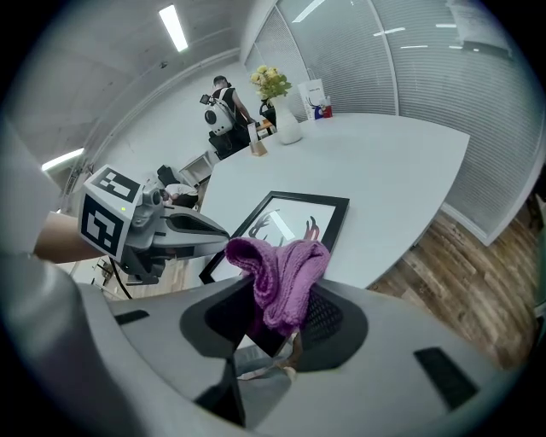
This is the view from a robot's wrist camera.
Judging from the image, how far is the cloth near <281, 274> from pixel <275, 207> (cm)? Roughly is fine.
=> Straight line: 15 cm.
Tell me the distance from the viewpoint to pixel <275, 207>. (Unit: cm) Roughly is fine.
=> Estimated at 23 cm.
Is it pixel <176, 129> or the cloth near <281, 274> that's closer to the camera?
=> Pretty sure it's the cloth near <281, 274>.
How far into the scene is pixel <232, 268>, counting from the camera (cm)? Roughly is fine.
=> Looks like 17 cm.
